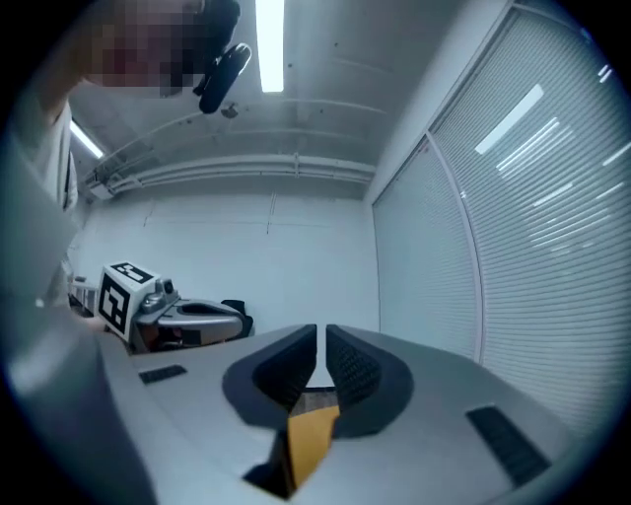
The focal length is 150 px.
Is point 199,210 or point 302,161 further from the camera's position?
point 199,210

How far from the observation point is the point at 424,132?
2.674 feet

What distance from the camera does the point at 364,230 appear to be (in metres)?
2.07

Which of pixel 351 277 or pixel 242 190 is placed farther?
pixel 242 190

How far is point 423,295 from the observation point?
0.94m

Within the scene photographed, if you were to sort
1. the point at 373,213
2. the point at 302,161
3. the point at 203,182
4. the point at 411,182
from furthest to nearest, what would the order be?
the point at 203,182
the point at 373,213
the point at 302,161
the point at 411,182

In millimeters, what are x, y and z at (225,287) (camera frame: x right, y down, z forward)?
(-1182, 462, 1698)

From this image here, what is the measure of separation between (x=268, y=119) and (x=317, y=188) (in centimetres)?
130.2

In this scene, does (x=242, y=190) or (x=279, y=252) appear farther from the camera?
(x=242, y=190)

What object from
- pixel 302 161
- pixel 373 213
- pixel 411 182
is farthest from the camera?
pixel 373 213

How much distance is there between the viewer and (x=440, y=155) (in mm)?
726

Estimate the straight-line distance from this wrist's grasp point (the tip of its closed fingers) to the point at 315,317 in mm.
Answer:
1731

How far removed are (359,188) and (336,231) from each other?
0.90 metres

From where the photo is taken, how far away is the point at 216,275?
1.73 metres

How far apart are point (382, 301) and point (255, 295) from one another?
1.47 meters

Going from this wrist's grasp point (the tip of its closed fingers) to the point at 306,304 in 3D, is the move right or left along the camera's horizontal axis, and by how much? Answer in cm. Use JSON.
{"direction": "left", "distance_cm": 13.6}

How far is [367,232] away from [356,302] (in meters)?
0.96

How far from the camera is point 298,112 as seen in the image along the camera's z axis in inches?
64.15

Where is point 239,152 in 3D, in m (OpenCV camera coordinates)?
(-1.306, -1.636, 2.034)

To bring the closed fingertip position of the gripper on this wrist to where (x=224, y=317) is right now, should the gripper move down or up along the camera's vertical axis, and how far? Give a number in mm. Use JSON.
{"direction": "down", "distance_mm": 27}

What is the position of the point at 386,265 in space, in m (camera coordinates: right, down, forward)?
(0.728, 0.154, 1.494)

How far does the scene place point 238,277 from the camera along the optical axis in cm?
174.9

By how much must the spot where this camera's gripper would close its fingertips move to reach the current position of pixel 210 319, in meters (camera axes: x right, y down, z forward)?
(-0.118, 0.026, 0.036)

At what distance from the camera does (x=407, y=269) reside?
1.15m

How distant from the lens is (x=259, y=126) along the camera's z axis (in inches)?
67.37

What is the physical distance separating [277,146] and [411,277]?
2.61 meters

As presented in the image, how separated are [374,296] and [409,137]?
5.676ft
